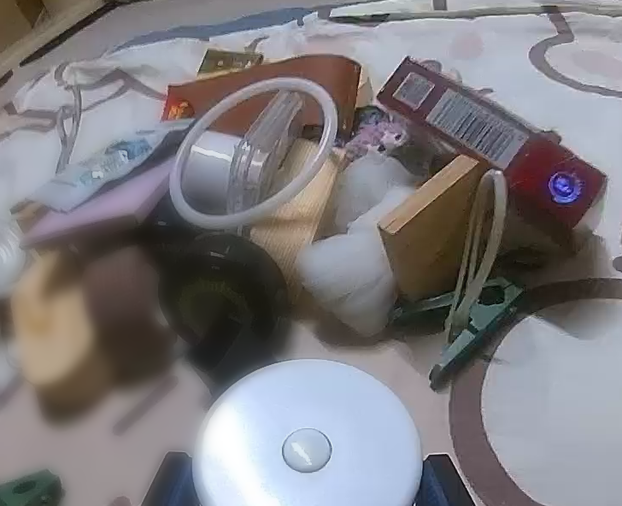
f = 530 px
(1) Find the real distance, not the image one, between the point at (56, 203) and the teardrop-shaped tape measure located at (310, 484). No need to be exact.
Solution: 21 cm
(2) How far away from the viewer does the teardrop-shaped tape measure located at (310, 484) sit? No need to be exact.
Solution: 10 cm
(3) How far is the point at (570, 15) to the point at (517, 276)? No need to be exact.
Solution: 28 cm
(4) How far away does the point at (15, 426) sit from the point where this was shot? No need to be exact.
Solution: 21 cm
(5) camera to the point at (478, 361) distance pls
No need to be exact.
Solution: 17 cm
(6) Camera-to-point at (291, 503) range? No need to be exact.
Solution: 10 cm
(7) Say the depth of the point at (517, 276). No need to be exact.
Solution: 20 cm
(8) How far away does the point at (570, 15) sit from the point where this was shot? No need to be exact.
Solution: 35 cm
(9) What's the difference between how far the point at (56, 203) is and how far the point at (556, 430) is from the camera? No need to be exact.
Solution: 10 cm
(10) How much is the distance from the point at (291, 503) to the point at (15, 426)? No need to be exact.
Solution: 17 cm
